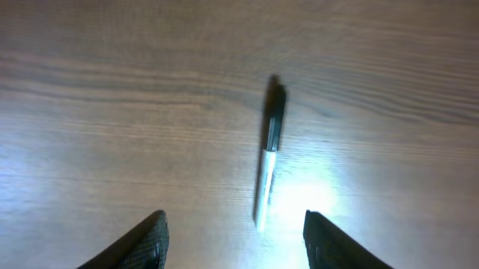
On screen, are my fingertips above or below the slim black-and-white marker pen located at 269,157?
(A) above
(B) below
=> (B) below
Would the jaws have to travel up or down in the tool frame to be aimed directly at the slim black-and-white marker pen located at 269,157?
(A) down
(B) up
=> (A) down
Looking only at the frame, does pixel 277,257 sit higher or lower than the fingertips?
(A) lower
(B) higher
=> (A) lower
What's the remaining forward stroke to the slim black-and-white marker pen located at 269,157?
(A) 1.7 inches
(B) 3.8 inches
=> (B) 3.8 inches
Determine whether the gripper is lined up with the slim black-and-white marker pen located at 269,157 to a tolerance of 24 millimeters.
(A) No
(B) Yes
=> (A) No
